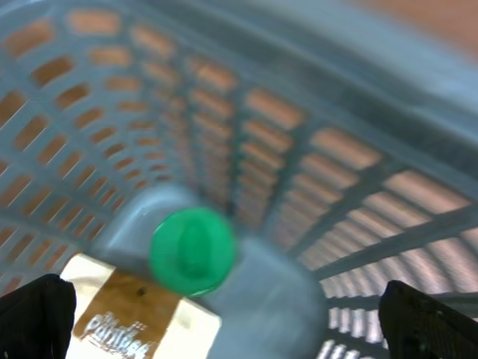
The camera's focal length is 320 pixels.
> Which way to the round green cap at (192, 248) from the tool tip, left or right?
Easy: left.
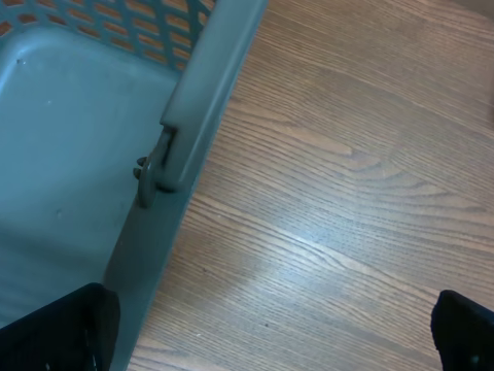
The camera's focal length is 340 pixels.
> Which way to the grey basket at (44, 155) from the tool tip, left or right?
Easy: left.
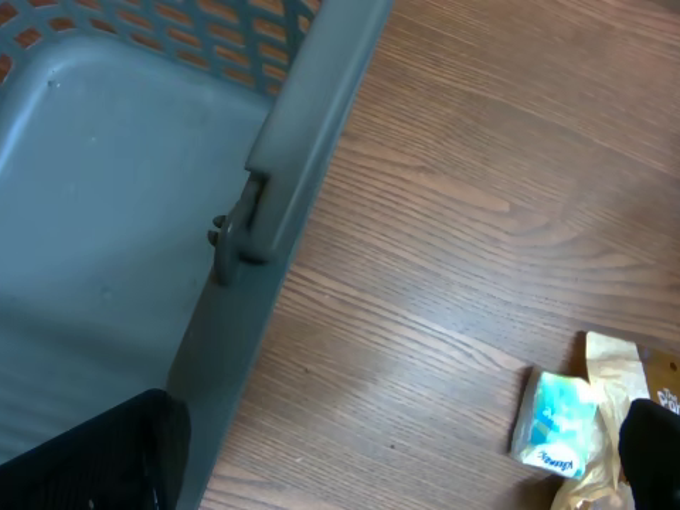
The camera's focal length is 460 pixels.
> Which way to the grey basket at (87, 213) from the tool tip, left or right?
Easy: left.
